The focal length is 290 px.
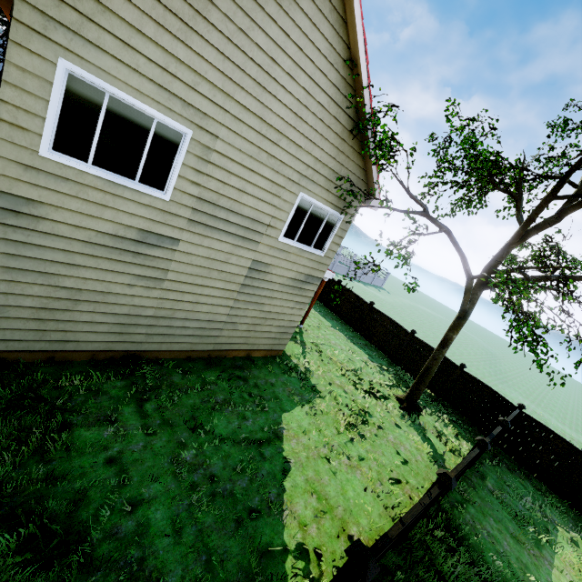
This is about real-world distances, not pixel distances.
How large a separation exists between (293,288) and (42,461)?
677 centimetres

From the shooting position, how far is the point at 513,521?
8312mm

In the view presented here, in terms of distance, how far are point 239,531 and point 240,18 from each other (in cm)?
870

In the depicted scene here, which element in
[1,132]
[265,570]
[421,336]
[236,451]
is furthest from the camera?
[421,336]

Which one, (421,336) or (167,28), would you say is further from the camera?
(421,336)

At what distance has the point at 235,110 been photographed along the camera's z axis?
5723 mm

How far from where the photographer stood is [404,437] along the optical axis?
9625mm

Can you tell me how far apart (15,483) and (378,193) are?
9322mm

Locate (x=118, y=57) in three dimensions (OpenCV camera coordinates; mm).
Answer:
(-2619, -3544, 4422)

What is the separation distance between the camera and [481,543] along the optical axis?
6.95 metres

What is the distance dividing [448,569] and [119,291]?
853 cm

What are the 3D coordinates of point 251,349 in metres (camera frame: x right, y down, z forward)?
(-1.31, 1.95, 9.66)

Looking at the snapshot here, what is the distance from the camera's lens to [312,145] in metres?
7.10

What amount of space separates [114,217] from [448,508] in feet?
34.3

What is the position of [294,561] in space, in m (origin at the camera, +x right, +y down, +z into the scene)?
(0.05, 4.47, 4.80)

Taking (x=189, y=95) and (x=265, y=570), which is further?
(x=189, y=95)

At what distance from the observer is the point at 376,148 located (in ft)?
24.4

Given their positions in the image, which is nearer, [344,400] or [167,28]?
[167,28]

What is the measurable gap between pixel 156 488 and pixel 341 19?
9570 mm

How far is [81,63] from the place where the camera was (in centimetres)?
424

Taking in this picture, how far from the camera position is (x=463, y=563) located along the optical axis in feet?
20.6

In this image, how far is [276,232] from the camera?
7816mm

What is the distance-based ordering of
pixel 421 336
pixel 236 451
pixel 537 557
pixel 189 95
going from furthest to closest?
1. pixel 421 336
2. pixel 537 557
3. pixel 236 451
4. pixel 189 95
